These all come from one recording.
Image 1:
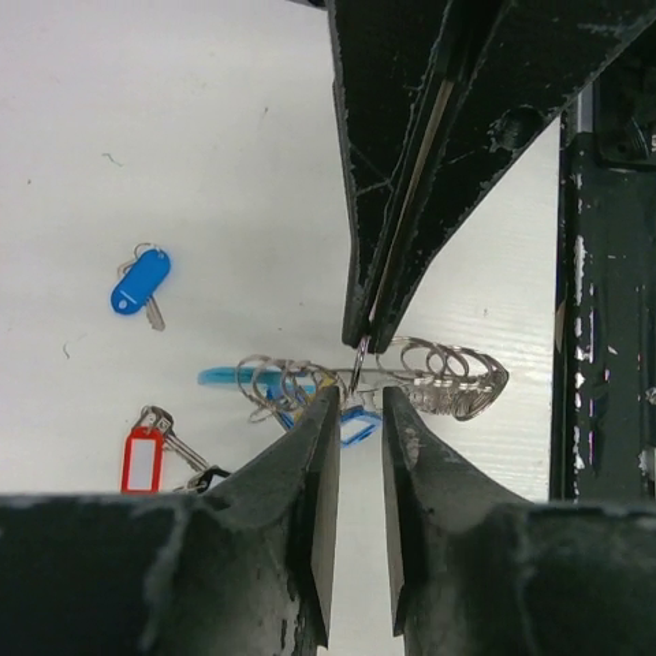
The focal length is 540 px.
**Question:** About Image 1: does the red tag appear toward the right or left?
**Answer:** left

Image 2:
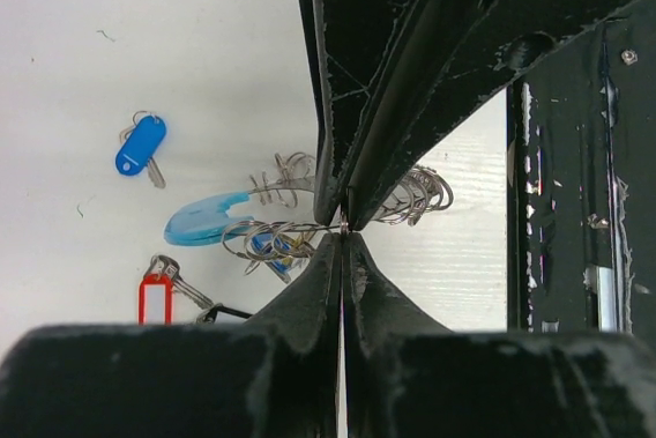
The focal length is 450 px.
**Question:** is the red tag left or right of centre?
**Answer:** left

